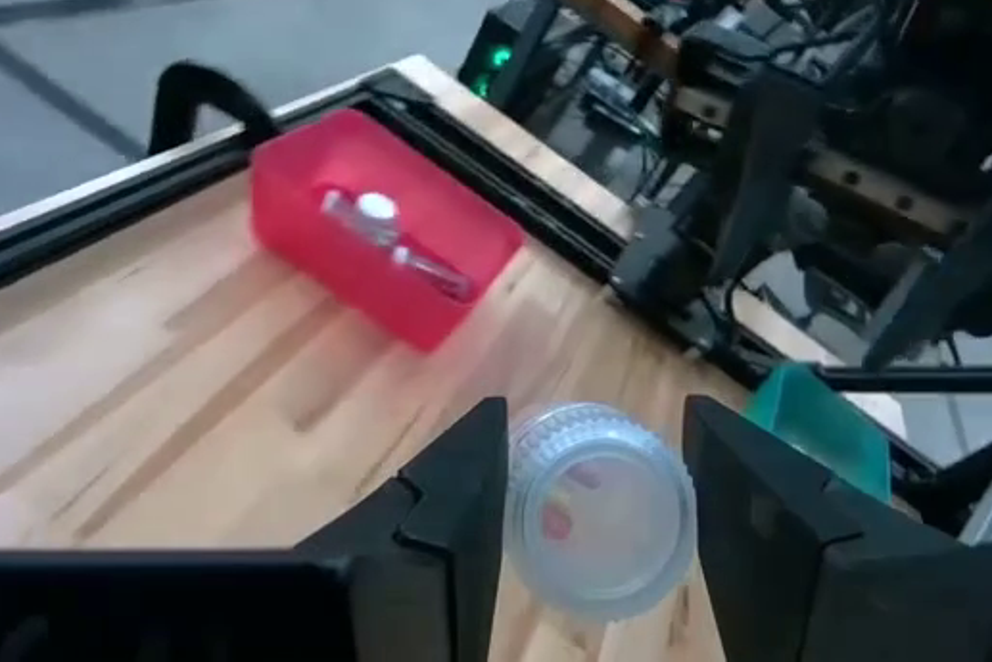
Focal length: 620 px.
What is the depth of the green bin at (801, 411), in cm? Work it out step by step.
Actual size ≈ 13.9 cm
Edge pixels: (762, 384), (889, 463)
Size in the image = √((889 − 762)² + (463 − 384)²) = 150 px
Distance from the camera = focal length × actual size ÷ size in the image = 620 × 13.9 ÷ 150 = 57.5 cm
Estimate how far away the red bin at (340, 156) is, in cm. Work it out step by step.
Actual size ≈ 20.2 cm
Edge pixels: (265, 144), (478, 297)
Size in the image = √((478 − 265)² + (297 − 144)²) = 262 px
Distance from the camera = focal length × actual size ÷ size in the image = 620 × 20.2 ÷ 262 = 47.8 cm
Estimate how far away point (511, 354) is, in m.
0.519
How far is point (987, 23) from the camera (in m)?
0.217
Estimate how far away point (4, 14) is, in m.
1.710
